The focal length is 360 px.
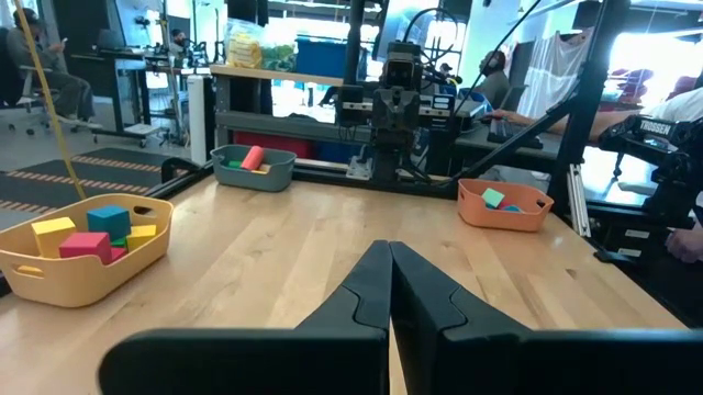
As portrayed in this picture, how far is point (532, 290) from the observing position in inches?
17.66

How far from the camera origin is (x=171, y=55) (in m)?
3.836

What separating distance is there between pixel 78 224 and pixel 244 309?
0.737 feet

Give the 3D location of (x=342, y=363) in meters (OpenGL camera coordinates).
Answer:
(-0.001, -0.016, -0.035)

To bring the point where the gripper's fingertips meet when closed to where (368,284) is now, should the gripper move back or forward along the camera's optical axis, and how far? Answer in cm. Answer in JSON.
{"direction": "back", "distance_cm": 3.4}

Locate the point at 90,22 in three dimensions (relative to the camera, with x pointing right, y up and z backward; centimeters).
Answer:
(-263.2, 178.6, -350.9)

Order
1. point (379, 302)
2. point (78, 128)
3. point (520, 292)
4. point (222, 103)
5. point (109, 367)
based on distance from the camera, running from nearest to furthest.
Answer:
1. point (109, 367)
2. point (379, 302)
3. point (520, 292)
4. point (222, 103)
5. point (78, 128)

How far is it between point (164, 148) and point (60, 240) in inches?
159.53

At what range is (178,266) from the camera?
419 millimetres

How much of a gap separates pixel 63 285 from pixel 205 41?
441.8 cm

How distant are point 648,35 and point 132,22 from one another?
547.4 centimetres

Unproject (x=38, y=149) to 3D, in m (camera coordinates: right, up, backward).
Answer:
(-3.133, 0.514, -3.493)

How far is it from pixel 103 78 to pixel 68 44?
15.60 inches

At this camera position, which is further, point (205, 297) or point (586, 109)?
point (586, 109)

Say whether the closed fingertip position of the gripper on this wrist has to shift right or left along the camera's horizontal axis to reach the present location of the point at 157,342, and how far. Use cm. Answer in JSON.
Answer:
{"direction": "left", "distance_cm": 3.0}

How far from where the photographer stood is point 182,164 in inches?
27.02

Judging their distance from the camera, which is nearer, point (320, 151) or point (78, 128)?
point (320, 151)

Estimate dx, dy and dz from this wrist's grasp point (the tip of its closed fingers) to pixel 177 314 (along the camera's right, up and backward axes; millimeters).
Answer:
(-181, -90, -232)

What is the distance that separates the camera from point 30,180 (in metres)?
2.808

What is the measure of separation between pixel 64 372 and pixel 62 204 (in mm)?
2872

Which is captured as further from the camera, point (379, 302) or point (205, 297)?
point (205, 297)

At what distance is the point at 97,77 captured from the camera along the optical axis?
3.642 m

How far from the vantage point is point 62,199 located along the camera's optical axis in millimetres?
2550

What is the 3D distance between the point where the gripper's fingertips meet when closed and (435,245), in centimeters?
44.9

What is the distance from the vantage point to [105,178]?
9.739 ft

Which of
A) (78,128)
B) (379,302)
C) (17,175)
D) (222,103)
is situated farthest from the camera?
(78,128)

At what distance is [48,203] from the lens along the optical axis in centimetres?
247.0
